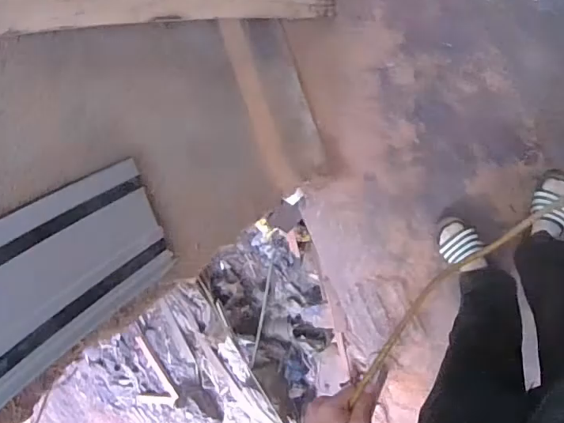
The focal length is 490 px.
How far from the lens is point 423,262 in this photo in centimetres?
137.2

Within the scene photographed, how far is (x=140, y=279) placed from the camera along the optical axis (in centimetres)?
75.1

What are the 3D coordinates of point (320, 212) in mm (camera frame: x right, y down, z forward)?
(115, 2, 1469)

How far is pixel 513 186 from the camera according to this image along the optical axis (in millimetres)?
1163

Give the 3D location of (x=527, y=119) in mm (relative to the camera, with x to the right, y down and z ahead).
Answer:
(616, -232, 1104)

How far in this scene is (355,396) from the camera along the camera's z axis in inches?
21.30

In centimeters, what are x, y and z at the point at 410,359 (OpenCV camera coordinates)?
(40.7, 50.8, 155.3)

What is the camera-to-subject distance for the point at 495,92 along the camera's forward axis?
112.3 cm

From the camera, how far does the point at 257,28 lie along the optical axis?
1.217m

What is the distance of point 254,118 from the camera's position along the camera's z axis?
1155 millimetres

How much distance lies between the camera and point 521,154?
1.132 meters

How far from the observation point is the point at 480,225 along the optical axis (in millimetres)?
1235
